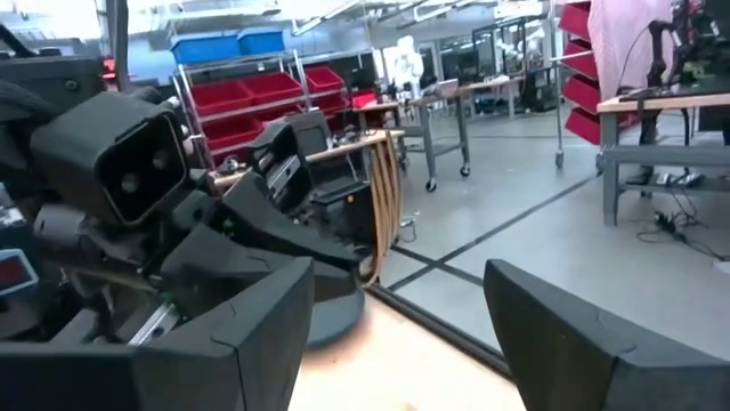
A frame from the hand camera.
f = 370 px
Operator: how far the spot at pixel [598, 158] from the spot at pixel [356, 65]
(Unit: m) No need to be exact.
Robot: 3.2 metres
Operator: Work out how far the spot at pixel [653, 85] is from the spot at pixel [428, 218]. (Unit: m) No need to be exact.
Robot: 1.9 metres
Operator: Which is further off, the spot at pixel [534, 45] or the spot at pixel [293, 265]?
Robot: the spot at pixel [534, 45]
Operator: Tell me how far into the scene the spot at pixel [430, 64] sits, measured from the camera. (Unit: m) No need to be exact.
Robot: 5.9 metres
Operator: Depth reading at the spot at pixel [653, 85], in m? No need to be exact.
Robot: 2.3 metres
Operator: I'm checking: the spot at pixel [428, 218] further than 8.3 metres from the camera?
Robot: no
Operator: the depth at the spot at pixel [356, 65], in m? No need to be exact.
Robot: 5.1 metres
